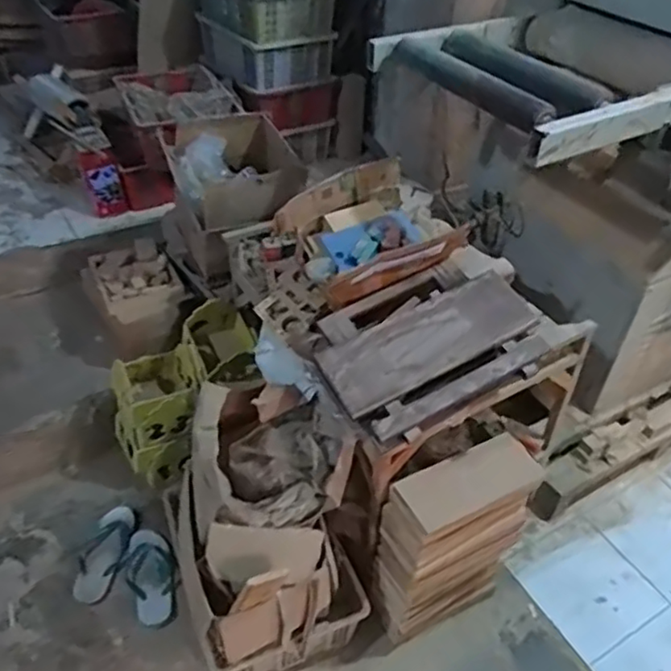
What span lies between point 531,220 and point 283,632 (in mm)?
1248

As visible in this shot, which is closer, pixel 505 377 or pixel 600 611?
pixel 505 377

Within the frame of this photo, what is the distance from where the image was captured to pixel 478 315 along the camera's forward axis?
1.19 metres

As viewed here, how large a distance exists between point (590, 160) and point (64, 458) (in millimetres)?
1648

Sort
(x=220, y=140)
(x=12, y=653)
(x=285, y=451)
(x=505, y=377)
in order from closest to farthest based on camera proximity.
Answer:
1. (x=505, y=377)
2. (x=285, y=451)
3. (x=12, y=653)
4. (x=220, y=140)

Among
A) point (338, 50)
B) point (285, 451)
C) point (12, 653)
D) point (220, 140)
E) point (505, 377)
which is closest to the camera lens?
point (505, 377)

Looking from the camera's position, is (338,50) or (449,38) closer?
(449,38)

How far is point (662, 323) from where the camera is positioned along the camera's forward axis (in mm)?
1677

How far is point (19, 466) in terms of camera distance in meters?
1.72

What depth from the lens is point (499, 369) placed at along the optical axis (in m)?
1.14

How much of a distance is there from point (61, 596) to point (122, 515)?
22.9cm

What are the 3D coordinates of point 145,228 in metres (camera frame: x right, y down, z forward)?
(-0.605, -0.341, 2.017)

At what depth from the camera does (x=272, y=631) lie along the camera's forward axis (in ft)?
4.07

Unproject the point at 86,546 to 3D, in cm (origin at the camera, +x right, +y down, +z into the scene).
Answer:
(-62.1, 52.7, 158.3)

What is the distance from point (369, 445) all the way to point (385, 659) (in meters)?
0.58

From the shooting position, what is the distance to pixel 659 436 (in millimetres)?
1801

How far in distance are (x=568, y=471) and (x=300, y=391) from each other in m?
0.82

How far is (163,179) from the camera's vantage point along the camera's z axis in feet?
6.93

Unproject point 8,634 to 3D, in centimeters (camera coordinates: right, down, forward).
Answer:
(-74.1, 67.7, 143.9)

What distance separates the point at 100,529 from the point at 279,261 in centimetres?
83.3

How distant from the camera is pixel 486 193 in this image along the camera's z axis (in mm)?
1823

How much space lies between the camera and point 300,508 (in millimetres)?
1215

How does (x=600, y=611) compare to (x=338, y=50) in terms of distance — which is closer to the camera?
(x=600, y=611)
